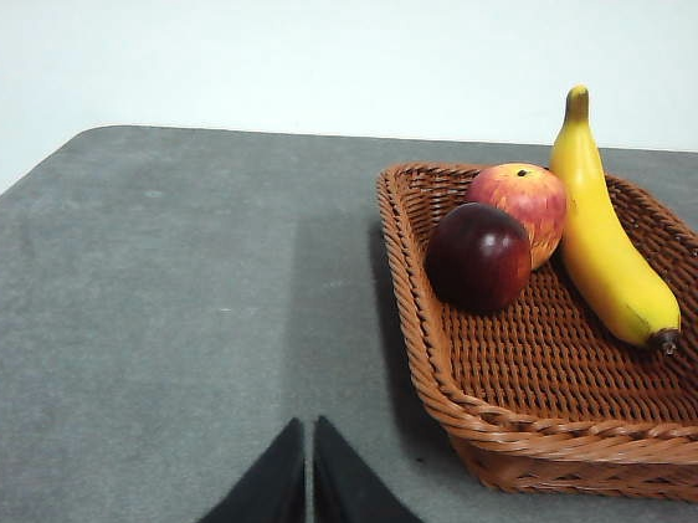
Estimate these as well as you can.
the dark red-purple fruit at (478, 261) grasp width: 6.1cm
sensor-to-red apple at (522, 189) distance: 36.6cm
the wicker basket at (547, 404) depth: 29.2cm
